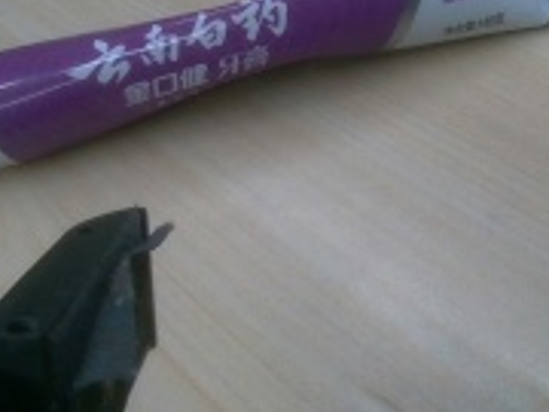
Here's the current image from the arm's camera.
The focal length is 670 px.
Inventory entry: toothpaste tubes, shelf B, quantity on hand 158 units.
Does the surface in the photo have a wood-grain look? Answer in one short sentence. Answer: Yes, the surface has a light wood-grain look.
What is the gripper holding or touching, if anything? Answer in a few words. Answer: Nothing that can be seen
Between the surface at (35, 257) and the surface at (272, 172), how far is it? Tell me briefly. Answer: The surface at (35, 257) lies at a distance from the surface at (272, 172) of about 64 mm.
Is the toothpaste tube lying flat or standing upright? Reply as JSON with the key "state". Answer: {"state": "lying flat"}
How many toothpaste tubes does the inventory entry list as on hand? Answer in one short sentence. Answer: The entry lists 158 units on hand.
